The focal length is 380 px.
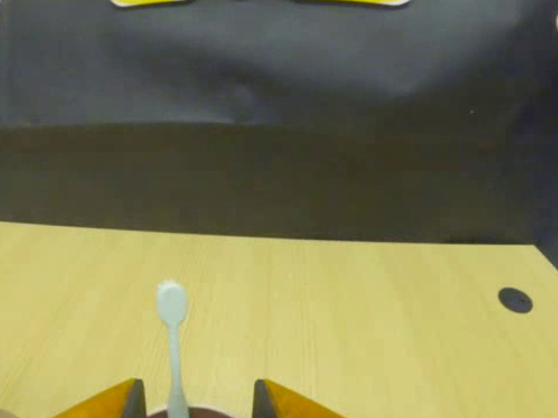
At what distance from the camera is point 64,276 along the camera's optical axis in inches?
16.28

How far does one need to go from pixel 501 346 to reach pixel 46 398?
47.7 centimetres

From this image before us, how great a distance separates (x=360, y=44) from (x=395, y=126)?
0.118 m

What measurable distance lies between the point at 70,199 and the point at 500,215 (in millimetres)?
657

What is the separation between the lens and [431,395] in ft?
0.962

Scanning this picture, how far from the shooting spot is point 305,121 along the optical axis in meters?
0.440

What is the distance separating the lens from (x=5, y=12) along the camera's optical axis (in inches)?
13.90

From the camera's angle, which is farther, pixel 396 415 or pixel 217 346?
pixel 217 346

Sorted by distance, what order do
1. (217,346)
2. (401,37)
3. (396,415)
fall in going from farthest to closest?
1. (401,37)
2. (217,346)
3. (396,415)

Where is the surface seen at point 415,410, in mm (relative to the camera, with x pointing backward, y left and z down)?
(-278, -134, 199)

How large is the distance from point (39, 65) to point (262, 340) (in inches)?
18.98

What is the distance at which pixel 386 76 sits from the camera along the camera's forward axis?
40.8 cm

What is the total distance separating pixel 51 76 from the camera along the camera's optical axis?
15.89 inches

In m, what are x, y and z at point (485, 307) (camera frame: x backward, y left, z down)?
(-0.415, -0.272, 0.135)

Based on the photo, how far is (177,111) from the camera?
43.4 cm

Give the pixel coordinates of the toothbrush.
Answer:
(175,381)

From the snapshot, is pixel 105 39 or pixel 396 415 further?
pixel 105 39

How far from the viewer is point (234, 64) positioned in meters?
0.409
